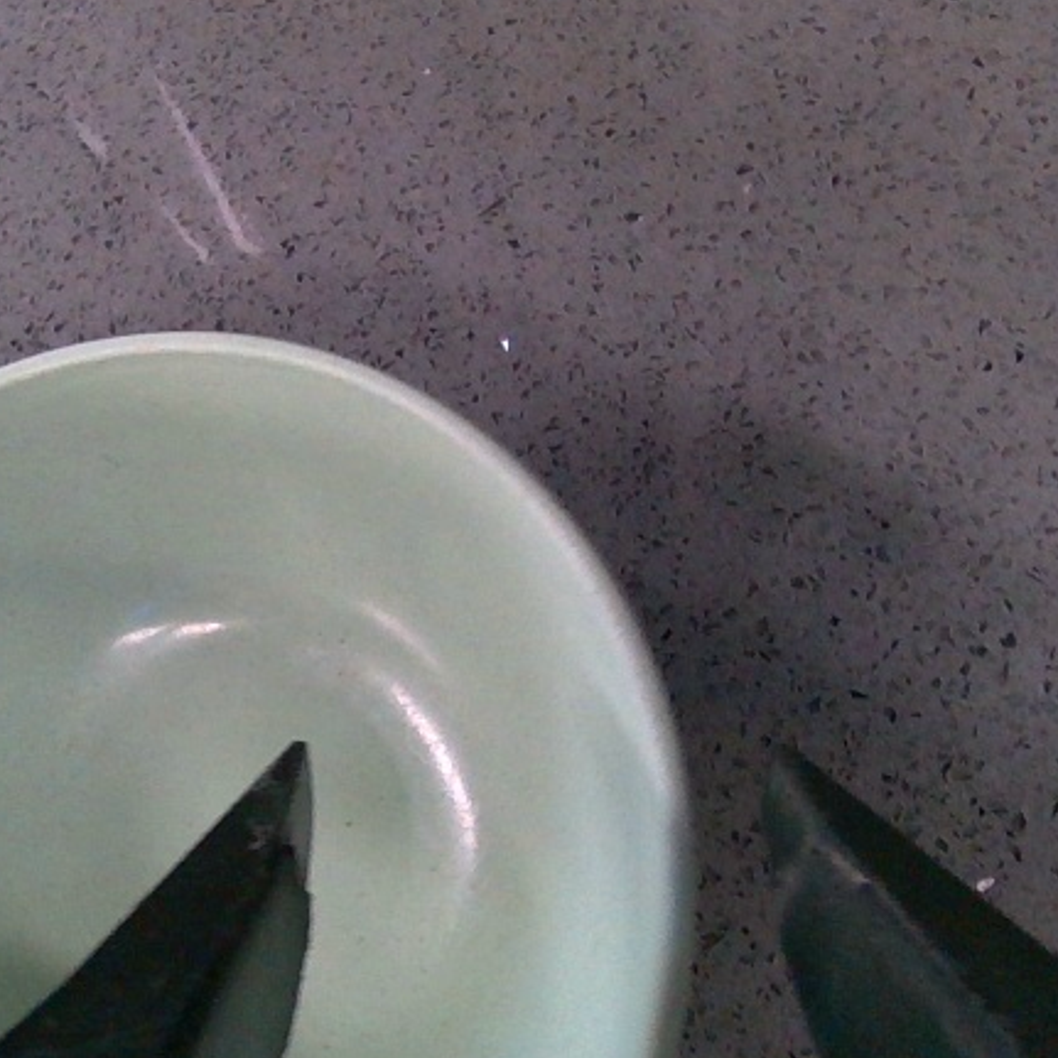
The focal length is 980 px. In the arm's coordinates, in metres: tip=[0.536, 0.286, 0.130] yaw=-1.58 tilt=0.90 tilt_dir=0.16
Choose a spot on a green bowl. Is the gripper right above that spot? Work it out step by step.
Green bowl: pixel (136, 563)
Spot straight below the gripper: (576, 830)
Offset right in the picture ≈ -0.066 m
Offset up in the picture ≈ 0.039 m
Picture right, in the arm's axes = (cos(yaw), sin(yaw)) = (cos(-1.58), sin(-1.58)) = (-0.009, -1.000)
Picture up, in the arm's axes = (-sin(yaw), cos(yaw)) = (1.000, -0.009)
Move = offset right * picture right + offset up * picture up = -0.066 * (-0.009, -1.000) + 0.039 * (1.000, -0.009) = (0.040, 0.066) m
Goal = tip + move = (0.536, 0.286) + (0.040, 0.066) = (0.576, 0.352) m
Length of the move = sqrt(0.040^2 + 0.066^2) = 0.077 m
Lined up (within 0.02 m)? 0.077 >= 0.02, so no
